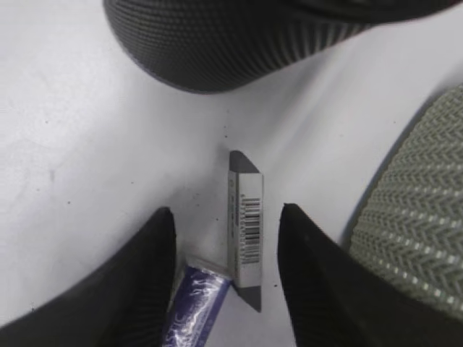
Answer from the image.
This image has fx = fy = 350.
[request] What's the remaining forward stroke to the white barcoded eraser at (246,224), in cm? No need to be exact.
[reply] 2 centimeters in the pointing direction.
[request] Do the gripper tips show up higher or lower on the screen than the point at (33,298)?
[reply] The gripper tips are higher in the photo.
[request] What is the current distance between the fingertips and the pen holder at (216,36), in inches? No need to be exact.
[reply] 3 inches in a straight line.
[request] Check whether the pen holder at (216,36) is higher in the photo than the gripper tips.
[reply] Yes.
